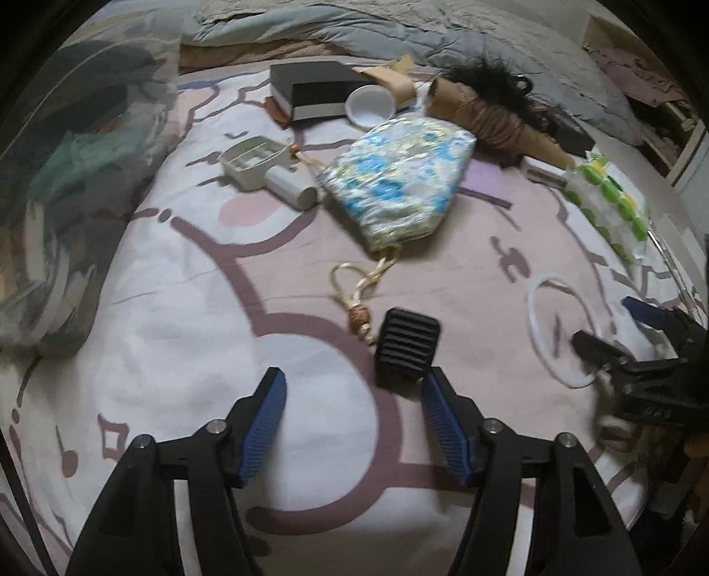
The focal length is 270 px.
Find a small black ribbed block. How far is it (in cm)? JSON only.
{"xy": [407, 350], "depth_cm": 11.0}
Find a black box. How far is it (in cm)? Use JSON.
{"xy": [310, 88], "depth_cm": 20.6}
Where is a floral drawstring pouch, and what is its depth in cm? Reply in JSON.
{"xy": [399, 177], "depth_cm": 14.8}
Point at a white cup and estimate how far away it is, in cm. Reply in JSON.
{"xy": [369, 107], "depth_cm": 22.5}
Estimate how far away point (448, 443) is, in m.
0.080
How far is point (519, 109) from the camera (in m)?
0.190
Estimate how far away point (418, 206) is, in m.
0.142
